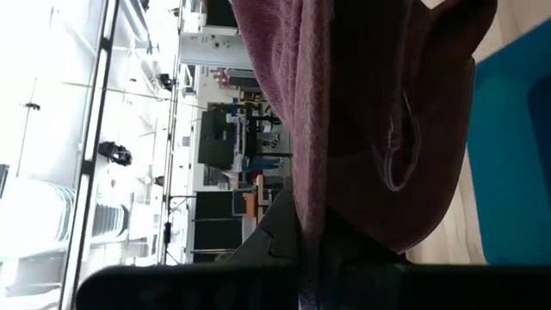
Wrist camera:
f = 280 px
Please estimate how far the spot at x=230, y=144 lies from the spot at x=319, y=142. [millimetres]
3308 mm
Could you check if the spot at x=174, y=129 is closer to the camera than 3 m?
No
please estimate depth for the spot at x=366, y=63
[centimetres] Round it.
11 cm
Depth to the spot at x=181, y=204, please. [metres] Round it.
3.68 m
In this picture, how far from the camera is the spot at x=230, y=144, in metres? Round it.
3.33 m
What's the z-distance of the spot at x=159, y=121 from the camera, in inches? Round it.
154 in
